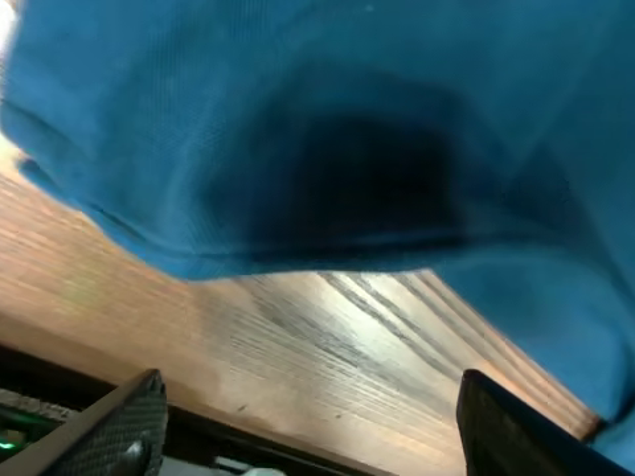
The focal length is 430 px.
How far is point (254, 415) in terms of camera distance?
238 millimetres

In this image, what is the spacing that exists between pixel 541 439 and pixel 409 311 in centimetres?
13.2

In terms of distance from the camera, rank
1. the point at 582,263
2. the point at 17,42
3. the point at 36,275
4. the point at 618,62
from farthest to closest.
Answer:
the point at 582,263, the point at 36,275, the point at 618,62, the point at 17,42

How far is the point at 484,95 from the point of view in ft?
0.433

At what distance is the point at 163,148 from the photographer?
0.123 m

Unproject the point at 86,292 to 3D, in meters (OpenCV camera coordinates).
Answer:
(-0.090, 0.021, 0.166)

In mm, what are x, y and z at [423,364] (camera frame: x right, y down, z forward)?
(55, 66, 224)

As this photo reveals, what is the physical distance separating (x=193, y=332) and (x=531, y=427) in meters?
0.150

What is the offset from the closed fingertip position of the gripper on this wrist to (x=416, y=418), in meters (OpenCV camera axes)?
(0.062, 0.076, 0.166)

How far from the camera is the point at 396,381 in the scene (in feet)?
0.762

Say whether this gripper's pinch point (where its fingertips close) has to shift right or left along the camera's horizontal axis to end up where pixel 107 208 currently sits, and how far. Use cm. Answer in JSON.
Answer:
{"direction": "left", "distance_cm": 6.2}

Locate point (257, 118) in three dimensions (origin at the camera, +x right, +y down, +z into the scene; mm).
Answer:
(-17, -35, 124)

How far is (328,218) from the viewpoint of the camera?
144 millimetres

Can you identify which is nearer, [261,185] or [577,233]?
[261,185]

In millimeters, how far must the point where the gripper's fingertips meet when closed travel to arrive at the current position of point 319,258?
59

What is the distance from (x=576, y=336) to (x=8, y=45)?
0.255 meters

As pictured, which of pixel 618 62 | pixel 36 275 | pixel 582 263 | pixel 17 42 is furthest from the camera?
pixel 582 263

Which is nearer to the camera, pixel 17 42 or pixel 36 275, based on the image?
pixel 17 42

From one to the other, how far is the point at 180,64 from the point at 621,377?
27.4 cm

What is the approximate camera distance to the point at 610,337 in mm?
218

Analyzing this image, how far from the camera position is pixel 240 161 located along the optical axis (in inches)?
5.08

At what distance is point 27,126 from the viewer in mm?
121

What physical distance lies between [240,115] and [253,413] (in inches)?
6.90

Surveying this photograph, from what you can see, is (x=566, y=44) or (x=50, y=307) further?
(x=50, y=307)

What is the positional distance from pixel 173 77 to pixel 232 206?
4.1 centimetres

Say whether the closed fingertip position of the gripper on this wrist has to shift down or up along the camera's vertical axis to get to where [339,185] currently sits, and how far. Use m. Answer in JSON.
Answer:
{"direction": "up", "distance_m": 0.051}

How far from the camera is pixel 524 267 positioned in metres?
0.180
